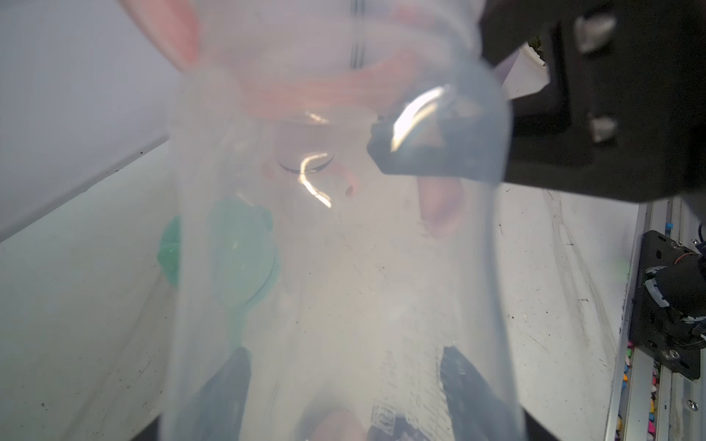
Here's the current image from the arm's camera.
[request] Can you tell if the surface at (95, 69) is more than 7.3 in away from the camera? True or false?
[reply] true
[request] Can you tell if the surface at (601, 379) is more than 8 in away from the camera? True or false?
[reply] true
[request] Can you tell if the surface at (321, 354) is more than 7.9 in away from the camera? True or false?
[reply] true
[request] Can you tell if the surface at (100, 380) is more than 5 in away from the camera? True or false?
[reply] true
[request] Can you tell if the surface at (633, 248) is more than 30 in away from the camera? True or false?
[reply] false
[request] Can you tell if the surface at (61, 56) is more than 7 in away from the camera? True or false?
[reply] true
